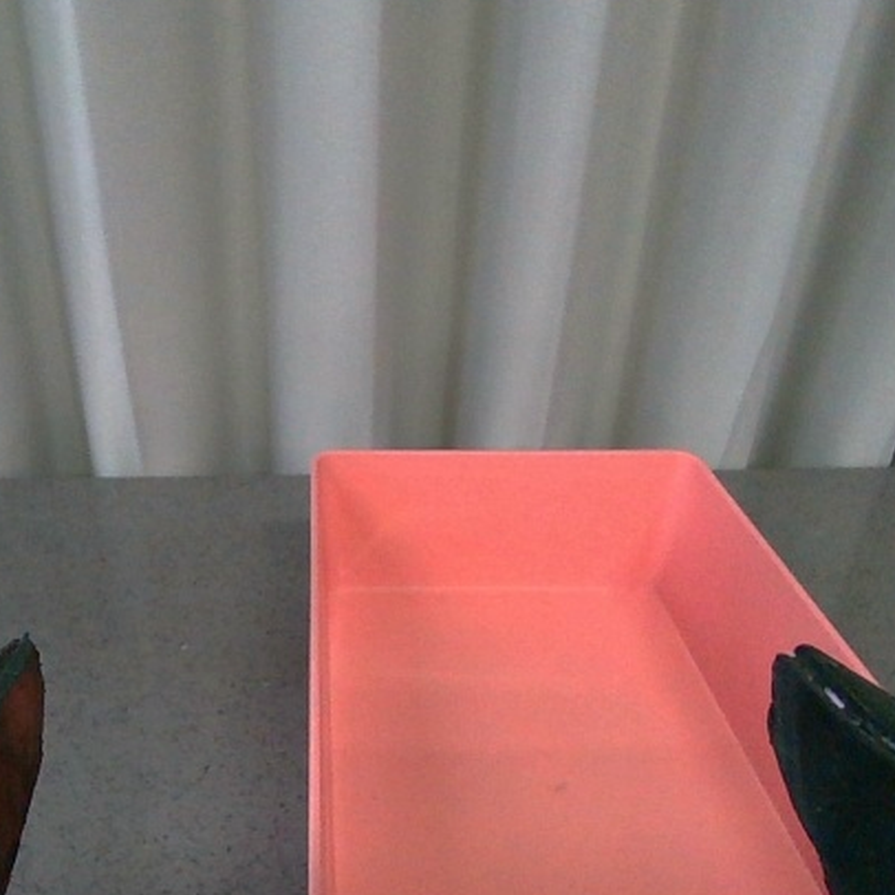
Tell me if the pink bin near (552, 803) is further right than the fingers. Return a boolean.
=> true
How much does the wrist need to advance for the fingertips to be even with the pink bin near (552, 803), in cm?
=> Close to 21.9 cm.
